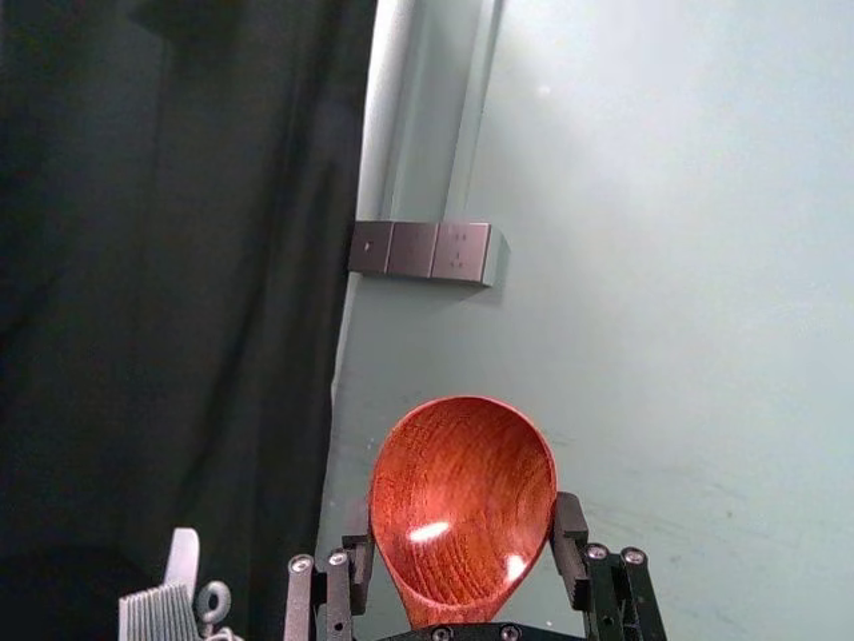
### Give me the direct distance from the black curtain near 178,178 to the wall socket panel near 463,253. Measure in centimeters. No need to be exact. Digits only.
42

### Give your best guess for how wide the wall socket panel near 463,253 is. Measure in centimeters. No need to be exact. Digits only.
9

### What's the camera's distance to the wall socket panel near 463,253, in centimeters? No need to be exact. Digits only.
77

